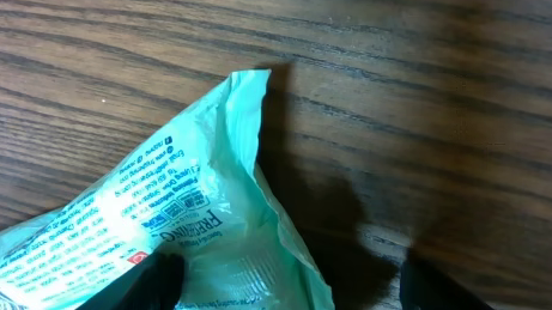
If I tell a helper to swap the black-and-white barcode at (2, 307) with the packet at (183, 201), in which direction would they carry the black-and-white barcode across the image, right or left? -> right
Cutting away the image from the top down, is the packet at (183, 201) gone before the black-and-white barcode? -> yes
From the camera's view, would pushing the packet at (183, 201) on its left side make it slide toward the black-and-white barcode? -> no
